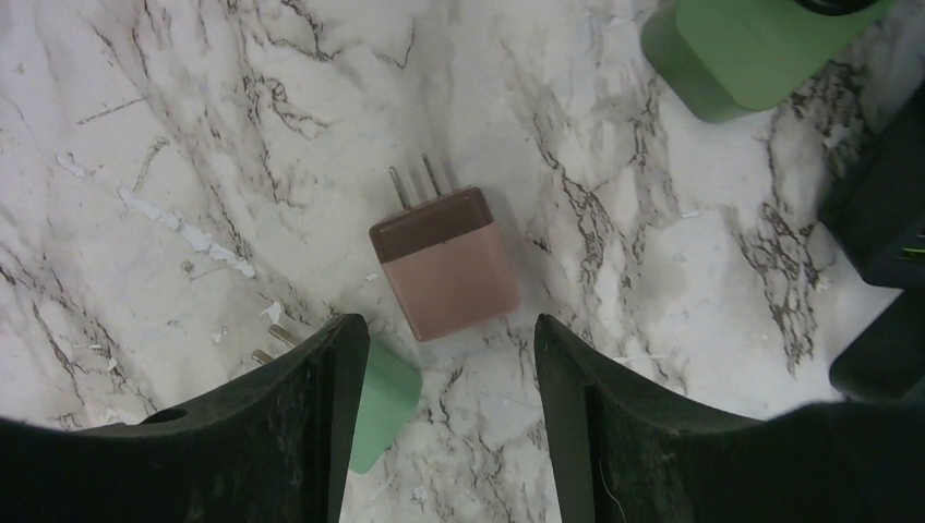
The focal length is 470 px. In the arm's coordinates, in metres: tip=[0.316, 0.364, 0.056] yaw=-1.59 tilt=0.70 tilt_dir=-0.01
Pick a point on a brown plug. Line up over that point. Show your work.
Brown plug: at (446, 266)
Spot straight below the gripper: (450, 313)
Gap right in the picture ~ 0.000 m
Gap up in the picture ~ 0.017 m
Picture right, in the arm's axes = (cos(yaw), sin(yaw)) = (cos(-1.59), sin(-1.59)) = (-0.019, -1.000)
Picture up, in the arm's axes = (-sin(yaw), cos(yaw)) = (1.000, -0.019)
Move = gap right * picture right + gap up * picture up = 0.000 * (-0.019, -1.000) + 0.017 * (1.000, -0.019) = (0.017, 0.000) m
Goal = tip + move = (0.316, 0.364) + (0.017, 0.000) = (0.333, 0.364) m
Distance to move = sqrt(0.017**2 + 0.000**2) = 0.017 m
Lined up to begin with (within 0.02 m)? 0.017 < 0.02, so yes
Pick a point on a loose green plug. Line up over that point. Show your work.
Loose green plug: at (382, 408)
Spot straight below the gripper: (450, 313)
Gap right in the picture ~ -0.025 m
Gap up in the picture ~ -0.035 m
Picture right, in the arm's axes = (cos(yaw), sin(yaw)) = (cos(-1.59), sin(-1.59)) = (-0.019, -1.000)
Picture up, in the arm's axes = (-sin(yaw), cos(yaw)) = (1.000, -0.019)
Move = gap right * picture right + gap up * picture up = -0.025 * (-0.019, -1.000) + (-0.035) * (1.000, -0.019) = (-0.035, 0.026) m
Goal = tip + move = (0.316, 0.364) + (-0.035, 0.026) = (0.281, 0.390) m
Distance to move = sqrt((-0.035)**2 + 0.026**2) = 0.044 m
Lined up to begin with (within 0.02 m)? 0.044 >= 0.02, so no
